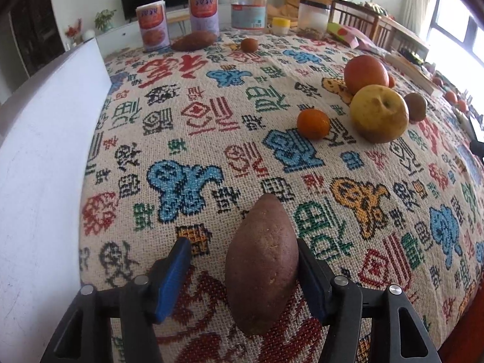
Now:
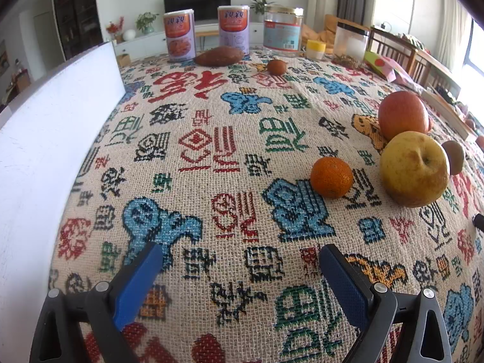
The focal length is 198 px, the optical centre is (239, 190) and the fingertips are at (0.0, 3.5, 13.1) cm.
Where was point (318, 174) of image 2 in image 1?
[303, 120]
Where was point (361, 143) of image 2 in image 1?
[332, 100]
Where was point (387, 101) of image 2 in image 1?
[350, 64]
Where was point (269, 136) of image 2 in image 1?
[256, 101]
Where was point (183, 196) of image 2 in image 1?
[199, 153]
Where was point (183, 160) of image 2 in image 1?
[191, 127]
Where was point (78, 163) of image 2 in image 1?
[86, 150]
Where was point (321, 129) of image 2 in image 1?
[298, 91]
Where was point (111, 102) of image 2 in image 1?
[102, 93]
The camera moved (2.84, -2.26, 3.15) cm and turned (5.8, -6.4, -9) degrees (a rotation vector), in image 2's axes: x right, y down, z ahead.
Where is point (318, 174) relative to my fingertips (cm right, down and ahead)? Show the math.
In image 1: (303, 120)
Lens distortion: too large to triangulate
Depth ≈ 12.7 cm
Right of the camera ≈ 5.4 cm
Down from the camera ≈ -1.1 cm
Offset = (right, down, depth) − fingertips = (5.4, -1.1, 12.7) − (0.0, 3.5, 13.1) = (5.4, -4.6, -0.4) cm
Would closing now pinch that exact spot? no
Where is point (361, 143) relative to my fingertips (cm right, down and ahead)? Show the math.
In image 1: (332, 100)
Lens distortion: too large to triangulate
Depth ≈ 17.4 cm
Right of the camera ≈ 12.8 cm
Down from the camera ≈ -4.9 cm
Offset = (right, down, depth) − fingertips = (12.8, -4.9, 17.4) − (0.0, 3.5, 13.1) = (12.8, -8.4, 4.3) cm
Would closing now pinch that exact spot? no
